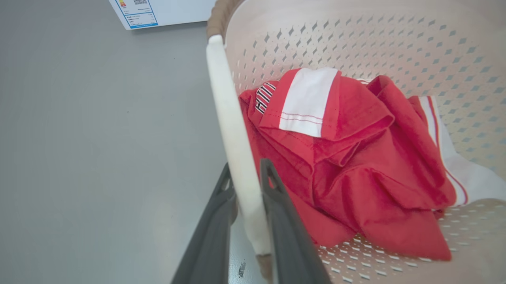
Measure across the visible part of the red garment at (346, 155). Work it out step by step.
True span ≈ 14.8 cm
Opposite edges: (340, 242), (353, 79)
Span in pixels = sqrt((353 - 340)^2 + (242 - 79)^2) = 164 px
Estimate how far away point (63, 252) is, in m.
0.196
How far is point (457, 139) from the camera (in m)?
0.197
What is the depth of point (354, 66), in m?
0.217
